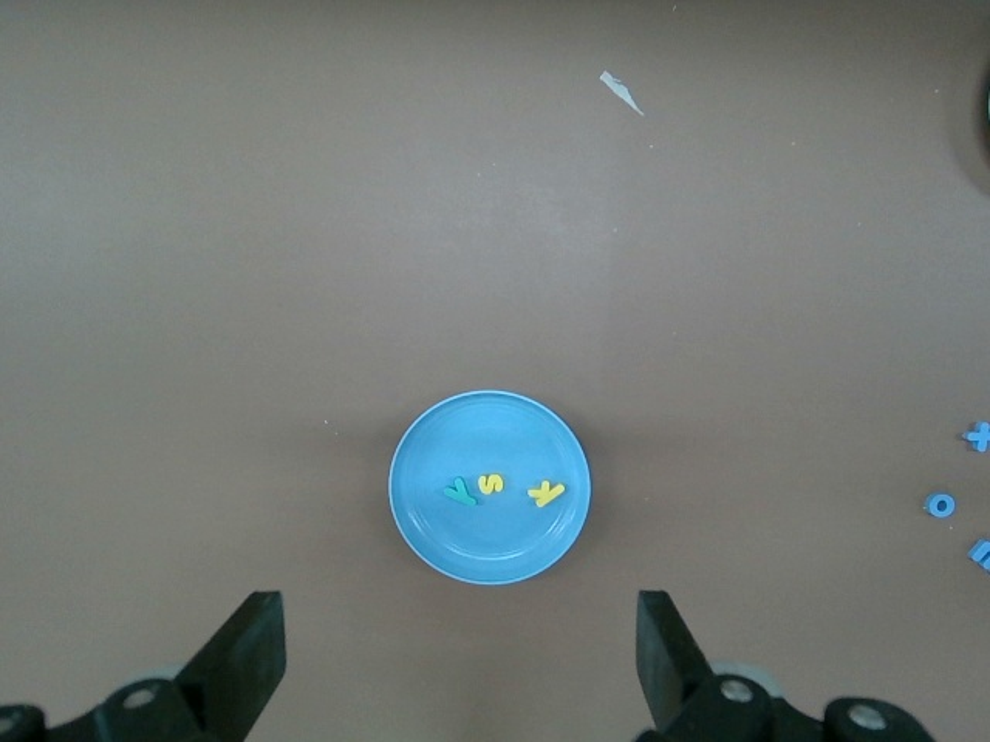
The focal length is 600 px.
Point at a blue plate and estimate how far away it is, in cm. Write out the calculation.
Position in the image: (475, 537)
Opposite edges: (390, 487), (590, 487)
Span in the image = 590 - 390 = 200 px
True span ≈ 19.8 cm
Distance = focal length * true span / span in the image = 600 * 19.8 / 200 = 59.4 cm
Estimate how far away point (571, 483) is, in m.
0.600
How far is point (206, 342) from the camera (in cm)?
60.1
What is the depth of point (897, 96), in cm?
55.7
